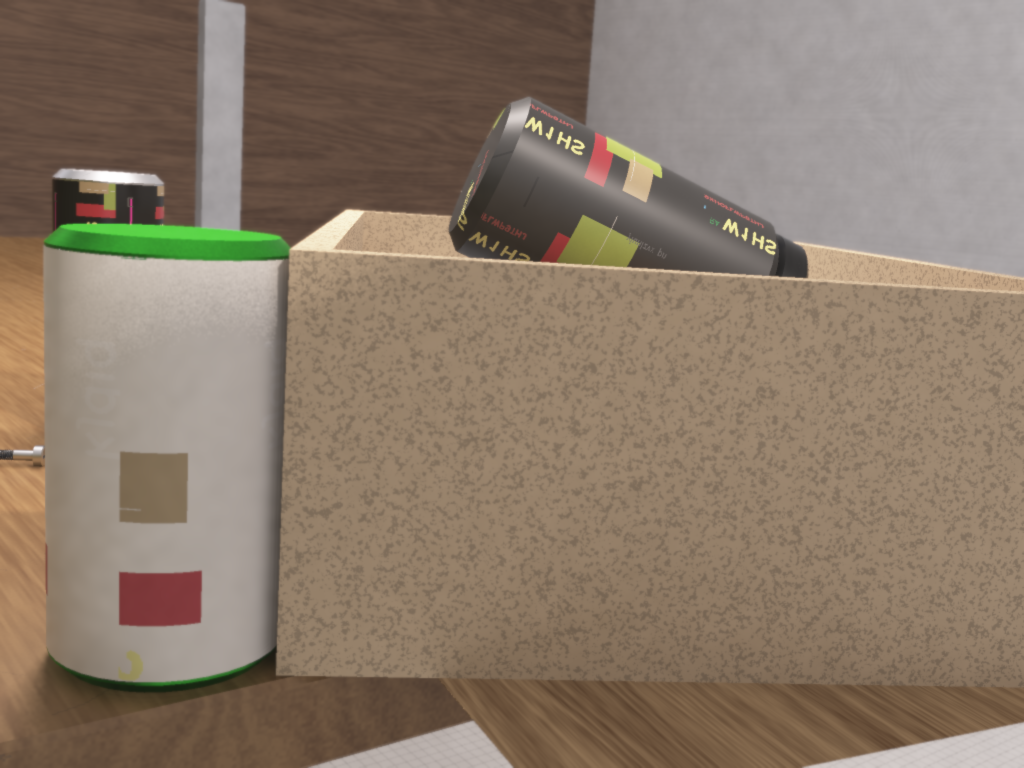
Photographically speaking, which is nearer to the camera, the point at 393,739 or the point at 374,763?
the point at 393,739

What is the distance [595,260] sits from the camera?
443 millimetres

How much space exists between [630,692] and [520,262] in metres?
0.13

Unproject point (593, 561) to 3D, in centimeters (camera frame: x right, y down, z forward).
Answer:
(2.3, 5.1, 31.5)

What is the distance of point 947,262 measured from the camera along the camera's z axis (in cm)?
362.1

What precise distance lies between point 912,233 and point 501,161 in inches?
140.27

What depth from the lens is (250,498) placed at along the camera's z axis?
0.976 feet

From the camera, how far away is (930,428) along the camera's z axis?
1.047 ft

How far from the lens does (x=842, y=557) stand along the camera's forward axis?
1.061 feet

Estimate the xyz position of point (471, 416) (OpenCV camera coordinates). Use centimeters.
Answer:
(-1.1, 0.9, 30.4)

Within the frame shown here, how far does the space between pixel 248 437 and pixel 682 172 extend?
4.24 meters

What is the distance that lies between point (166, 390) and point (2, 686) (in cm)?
9.4

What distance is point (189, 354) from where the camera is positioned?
0.915 feet

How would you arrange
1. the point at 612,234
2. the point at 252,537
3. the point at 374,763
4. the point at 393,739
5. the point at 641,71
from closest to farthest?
the point at 252,537 → the point at 393,739 → the point at 612,234 → the point at 374,763 → the point at 641,71

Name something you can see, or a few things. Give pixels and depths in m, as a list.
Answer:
- jar [602,206]: 0.437 m

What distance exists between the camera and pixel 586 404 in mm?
307

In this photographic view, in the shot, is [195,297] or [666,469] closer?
[195,297]

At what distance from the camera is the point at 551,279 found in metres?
0.30
